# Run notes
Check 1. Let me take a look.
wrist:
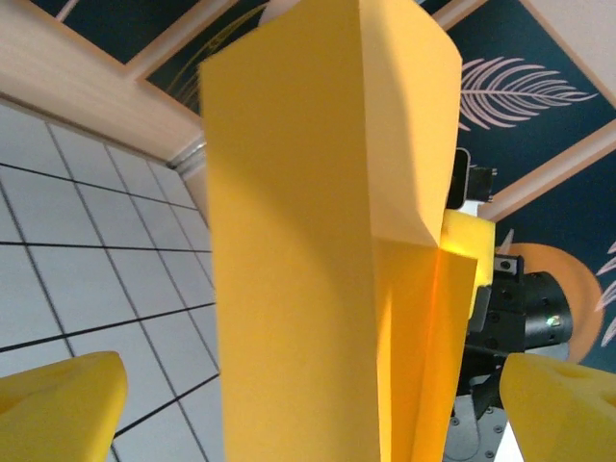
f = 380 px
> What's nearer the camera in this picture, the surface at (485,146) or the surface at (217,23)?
The surface at (217,23).
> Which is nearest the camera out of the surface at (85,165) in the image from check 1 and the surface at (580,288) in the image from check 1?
The surface at (85,165) in the image from check 1.
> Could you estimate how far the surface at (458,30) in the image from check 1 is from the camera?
69.7 cm.
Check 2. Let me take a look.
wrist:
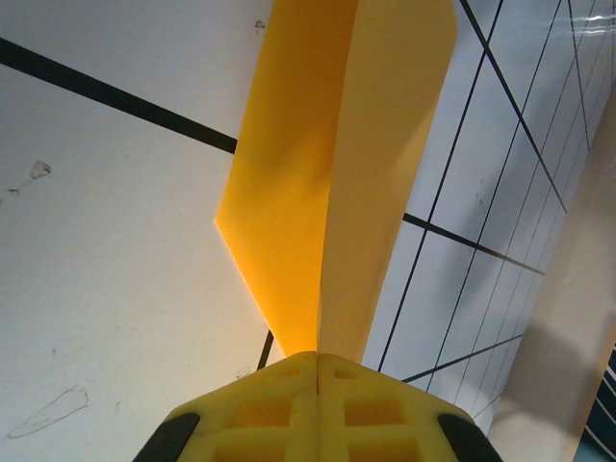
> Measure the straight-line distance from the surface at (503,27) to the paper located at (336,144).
16.0 cm.
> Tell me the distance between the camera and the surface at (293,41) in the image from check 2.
10.3 cm.
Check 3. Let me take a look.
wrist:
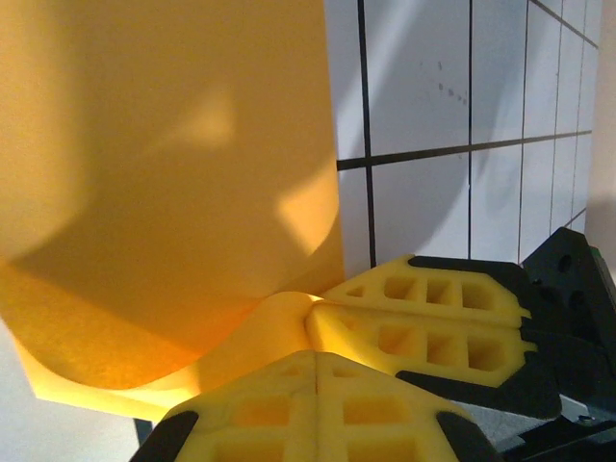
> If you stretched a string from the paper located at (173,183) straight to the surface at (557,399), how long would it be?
11.0 cm.
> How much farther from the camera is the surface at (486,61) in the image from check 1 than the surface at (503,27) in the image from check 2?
47.5 cm.
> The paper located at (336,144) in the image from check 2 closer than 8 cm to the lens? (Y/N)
N.
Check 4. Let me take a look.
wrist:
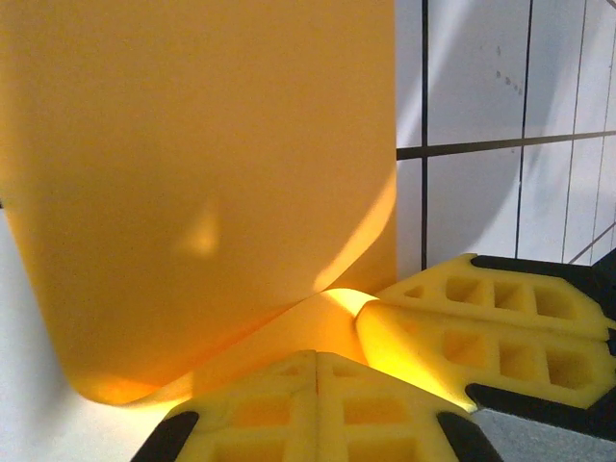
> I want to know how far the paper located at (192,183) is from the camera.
7.9 cm.
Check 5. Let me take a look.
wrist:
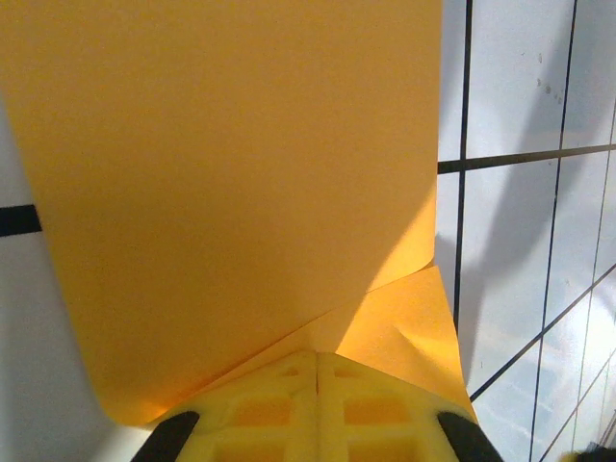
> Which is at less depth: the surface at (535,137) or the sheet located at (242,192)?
The sheet located at (242,192).
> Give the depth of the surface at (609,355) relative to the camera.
36.1 cm.
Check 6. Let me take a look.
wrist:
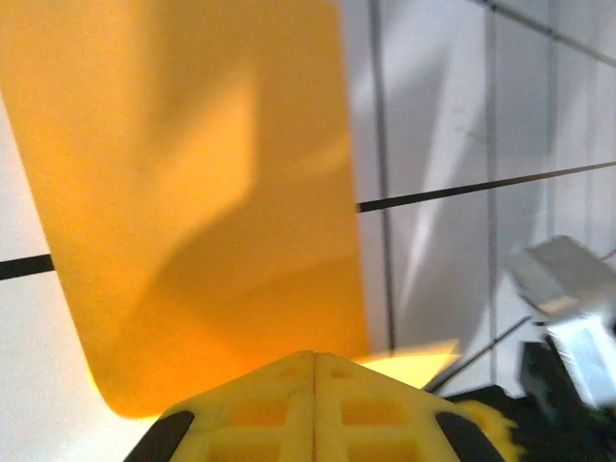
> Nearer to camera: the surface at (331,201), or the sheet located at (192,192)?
The sheet located at (192,192).
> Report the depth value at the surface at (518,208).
25.1 cm.
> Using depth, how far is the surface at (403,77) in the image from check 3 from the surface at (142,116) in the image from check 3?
11.7 cm.
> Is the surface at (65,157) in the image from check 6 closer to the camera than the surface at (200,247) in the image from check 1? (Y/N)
Y.
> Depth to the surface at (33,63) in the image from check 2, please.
6.6 cm.
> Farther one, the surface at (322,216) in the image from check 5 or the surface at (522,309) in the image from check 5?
The surface at (522,309) in the image from check 5.
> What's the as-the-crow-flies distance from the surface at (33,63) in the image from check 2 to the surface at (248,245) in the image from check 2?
6.6 cm.
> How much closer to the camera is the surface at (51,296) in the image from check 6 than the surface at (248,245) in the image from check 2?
2.7 cm.
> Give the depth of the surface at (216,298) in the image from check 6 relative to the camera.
11.3 cm.
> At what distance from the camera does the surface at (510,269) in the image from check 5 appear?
17.2 cm.
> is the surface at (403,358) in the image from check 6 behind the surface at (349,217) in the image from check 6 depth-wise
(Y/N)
Y.
